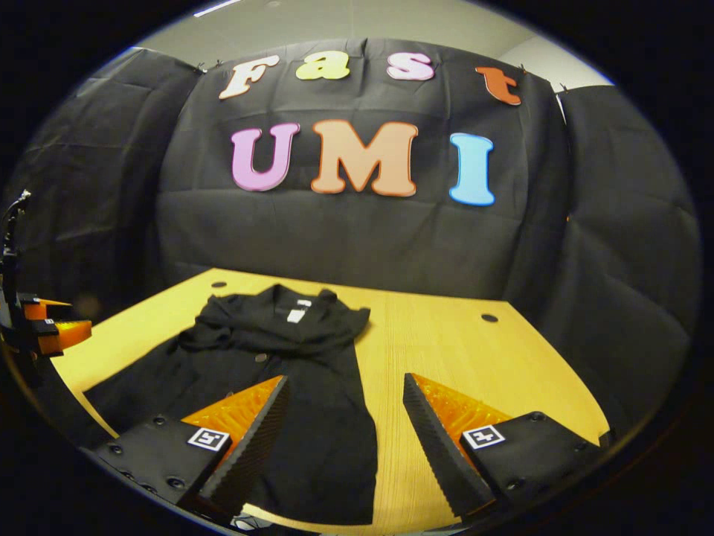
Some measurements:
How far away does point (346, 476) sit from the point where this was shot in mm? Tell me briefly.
Depth: 167 mm.
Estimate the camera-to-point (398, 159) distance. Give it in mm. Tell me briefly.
Estimated at 752 mm.
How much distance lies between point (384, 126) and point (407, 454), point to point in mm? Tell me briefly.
Estimated: 962 mm.
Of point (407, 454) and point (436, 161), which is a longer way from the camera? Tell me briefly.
Point (436, 161), I'd say.
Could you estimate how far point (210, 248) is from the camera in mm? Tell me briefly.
Estimated at 909 mm.
